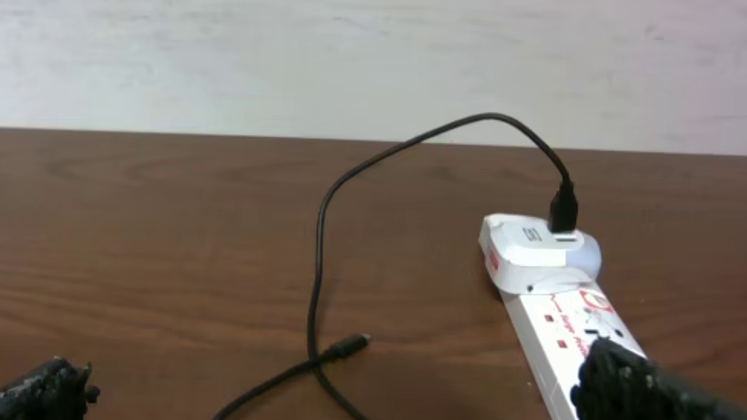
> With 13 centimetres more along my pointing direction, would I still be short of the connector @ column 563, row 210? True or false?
True.
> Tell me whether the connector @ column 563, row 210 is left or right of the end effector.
Looks like right.
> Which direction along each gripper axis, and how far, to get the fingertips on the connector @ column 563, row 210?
You'd move 16.2 centimetres to the right, 6.2 centimetres down and 23.0 centimetres forward.
